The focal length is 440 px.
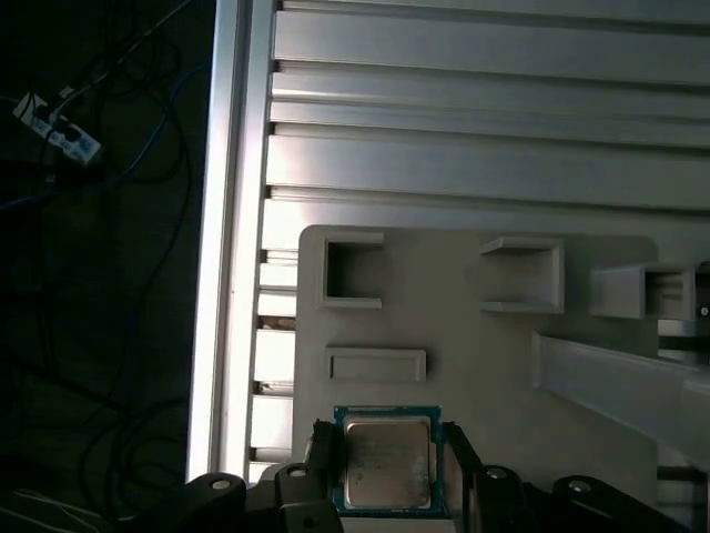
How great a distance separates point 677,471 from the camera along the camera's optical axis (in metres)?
0.266

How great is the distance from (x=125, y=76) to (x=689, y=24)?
122.9 cm

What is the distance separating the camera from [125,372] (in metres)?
1.105

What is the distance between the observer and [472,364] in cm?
26.1

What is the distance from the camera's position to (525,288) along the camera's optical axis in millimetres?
259

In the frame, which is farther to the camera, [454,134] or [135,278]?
[135,278]

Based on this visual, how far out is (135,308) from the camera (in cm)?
111.1

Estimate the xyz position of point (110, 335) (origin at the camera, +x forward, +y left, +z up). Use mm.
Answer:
(1107, 622, -161)

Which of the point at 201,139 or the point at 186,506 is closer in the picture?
the point at 186,506

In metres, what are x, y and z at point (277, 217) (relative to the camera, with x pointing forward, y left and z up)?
(0.270, 0.047, 0.034)

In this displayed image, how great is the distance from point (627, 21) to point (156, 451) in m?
1.229

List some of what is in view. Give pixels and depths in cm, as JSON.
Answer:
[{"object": "cpu", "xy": [386, 460], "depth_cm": 15.0}, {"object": "grey fixture tray", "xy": [476, 354], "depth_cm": 26.1}]

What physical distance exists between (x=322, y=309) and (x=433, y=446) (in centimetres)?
12.5

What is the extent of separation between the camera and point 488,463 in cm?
25.9

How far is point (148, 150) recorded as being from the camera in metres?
1.127

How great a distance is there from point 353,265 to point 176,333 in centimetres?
97.5

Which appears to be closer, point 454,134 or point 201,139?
point 454,134

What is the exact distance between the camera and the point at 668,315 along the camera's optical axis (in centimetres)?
23.6
